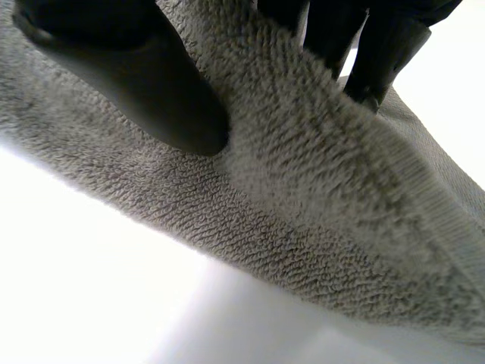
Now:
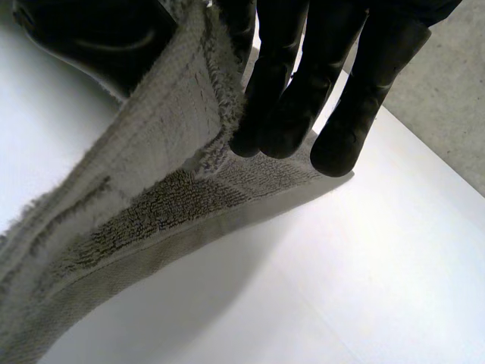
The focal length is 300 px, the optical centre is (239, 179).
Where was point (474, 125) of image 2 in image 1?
out of view
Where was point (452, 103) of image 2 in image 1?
out of view
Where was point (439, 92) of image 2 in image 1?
out of view
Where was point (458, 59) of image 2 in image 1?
out of view
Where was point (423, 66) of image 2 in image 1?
out of view
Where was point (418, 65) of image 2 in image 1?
out of view
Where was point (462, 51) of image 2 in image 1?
out of view
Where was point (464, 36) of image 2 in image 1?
out of view
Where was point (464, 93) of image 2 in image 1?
out of view
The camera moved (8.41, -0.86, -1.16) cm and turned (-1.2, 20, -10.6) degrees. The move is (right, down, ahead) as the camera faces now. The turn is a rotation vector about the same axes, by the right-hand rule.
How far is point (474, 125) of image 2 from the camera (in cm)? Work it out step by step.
In image 1: out of view, so can't triangulate
Estimated depth ≈ 55.2 cm
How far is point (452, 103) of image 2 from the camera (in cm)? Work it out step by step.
In image 1: out of view, so can't triangulate
Estimated depth ≈ 56.2 cm
